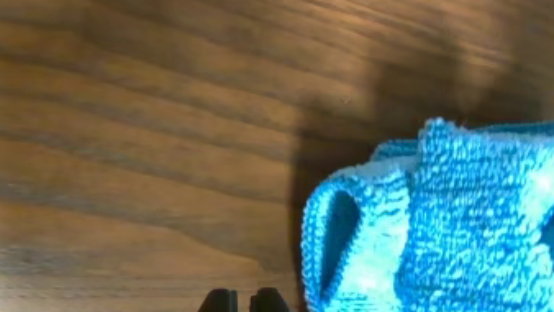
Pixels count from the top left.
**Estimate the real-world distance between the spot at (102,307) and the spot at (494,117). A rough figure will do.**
Roughly 18 cm in a straight line.

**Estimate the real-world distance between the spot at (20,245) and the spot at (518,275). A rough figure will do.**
Roughly 13 cm in a straight line.

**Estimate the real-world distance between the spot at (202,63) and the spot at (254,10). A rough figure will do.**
Roughly 3 cm in a straight line.

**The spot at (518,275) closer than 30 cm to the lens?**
Yes.

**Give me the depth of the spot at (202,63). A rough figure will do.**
It's roughly 17 cm from the lens.

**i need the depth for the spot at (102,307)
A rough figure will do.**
That's 16 cm.

